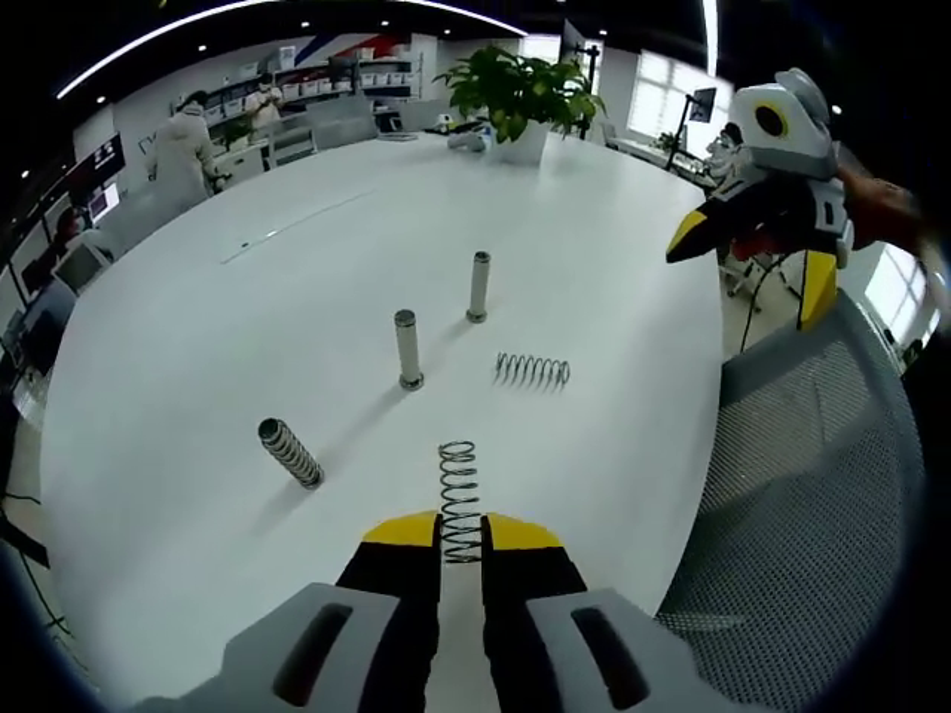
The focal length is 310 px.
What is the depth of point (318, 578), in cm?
12.6
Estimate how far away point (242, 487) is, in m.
0.151
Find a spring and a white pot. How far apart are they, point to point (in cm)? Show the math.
Spring: at (540, 370), depth: about 22.6 cm
White pot: at (523, 152), depth: about 63.6 cm
Gap across the image: about 55.1 cm
Depth gap = 63.6 - 22.6 = 41.0 cm
Total distance = sqrt(gap across the image^2 + depth gap^2) = sqrt(55.1^2 + 41.0^2) = 68.7 cm
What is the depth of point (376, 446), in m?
0.180
